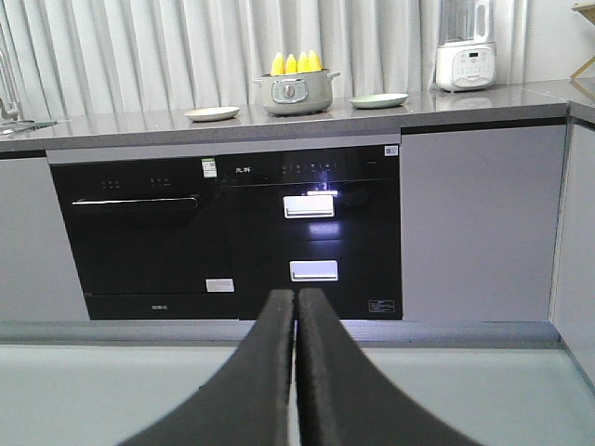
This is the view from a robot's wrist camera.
Which sits in front relative to the camera, pixel <76, 32> or the green plate @ <380, 99>?
1: pixel <76, 32>
2: the green plate @ <380, 99>
2
What's the distance from my viewpoint to the cream plate @ <212, 113>?
1: 3.07 m
2: 1.57 m
3: 0.80 m
2
Tell me the distance from the viewpoint to the white blender @ <466, 46>.
1: 2.34 m
2: 1.66 m
2
